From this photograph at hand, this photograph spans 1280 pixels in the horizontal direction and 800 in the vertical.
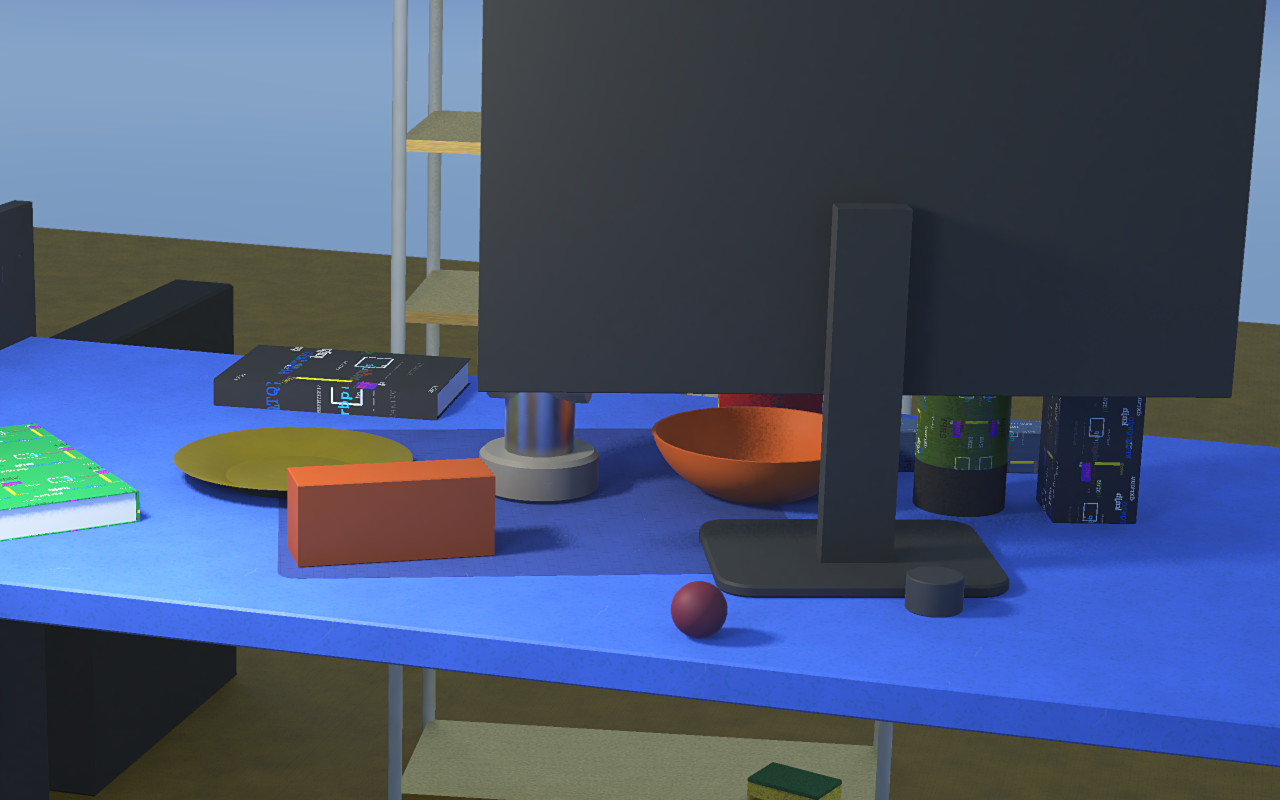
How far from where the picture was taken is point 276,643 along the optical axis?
1.842 meters

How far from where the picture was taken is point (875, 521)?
6.388 feet

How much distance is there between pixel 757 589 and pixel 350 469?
324 mm

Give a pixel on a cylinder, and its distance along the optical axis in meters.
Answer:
(934,591), 1.862 meters

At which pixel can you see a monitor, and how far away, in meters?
(864, 226), 1.890 meters

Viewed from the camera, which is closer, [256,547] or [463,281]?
[256,547]

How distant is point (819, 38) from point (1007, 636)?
45.1 centimetres

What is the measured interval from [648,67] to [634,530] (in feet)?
1.269

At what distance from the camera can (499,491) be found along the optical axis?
2118mm

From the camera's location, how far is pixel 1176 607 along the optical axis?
6.254ft

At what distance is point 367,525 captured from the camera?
1.941m

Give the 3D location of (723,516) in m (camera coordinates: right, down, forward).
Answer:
(0.068, 0.094, 2.097)

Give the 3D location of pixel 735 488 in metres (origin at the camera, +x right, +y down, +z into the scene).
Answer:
(0.077, 0.072, 2.098)

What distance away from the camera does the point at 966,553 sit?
198.6 cm

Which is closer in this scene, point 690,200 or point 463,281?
point 690,200

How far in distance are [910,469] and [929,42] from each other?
47.8 centimetres

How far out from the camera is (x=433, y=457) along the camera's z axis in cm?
224.3

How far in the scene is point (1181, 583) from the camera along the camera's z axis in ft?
6.438

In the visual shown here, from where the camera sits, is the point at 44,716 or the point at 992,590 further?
the point at 44,716
